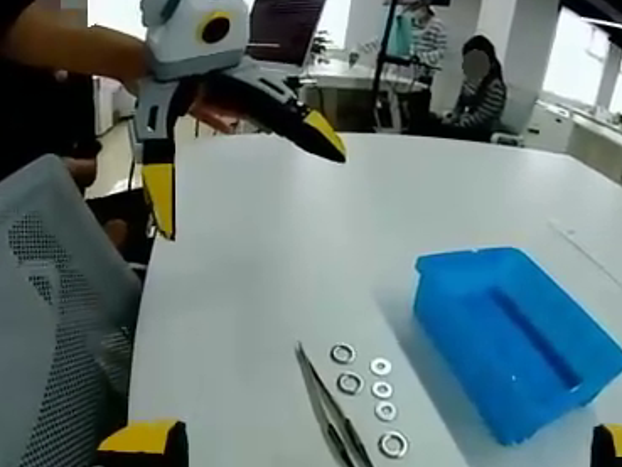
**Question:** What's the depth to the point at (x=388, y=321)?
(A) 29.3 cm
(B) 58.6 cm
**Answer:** A

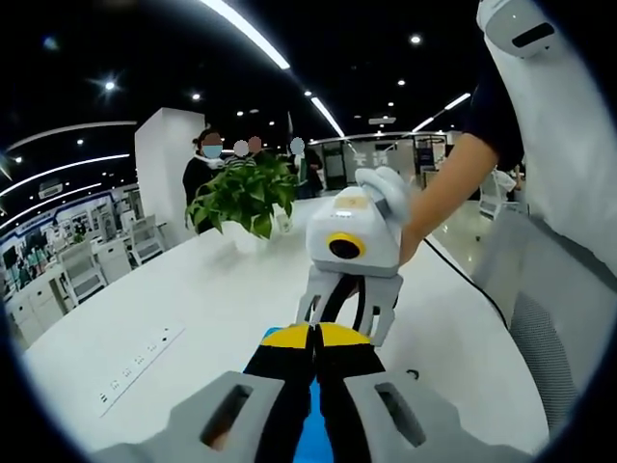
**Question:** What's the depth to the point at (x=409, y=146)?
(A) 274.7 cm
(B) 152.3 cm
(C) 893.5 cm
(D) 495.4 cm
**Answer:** D

